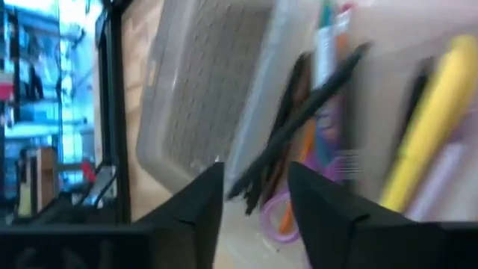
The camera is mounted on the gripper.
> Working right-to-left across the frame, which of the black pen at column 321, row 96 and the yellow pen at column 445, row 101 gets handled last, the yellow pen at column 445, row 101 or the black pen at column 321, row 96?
the black pen
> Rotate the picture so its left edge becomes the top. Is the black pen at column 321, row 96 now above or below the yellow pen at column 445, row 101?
above
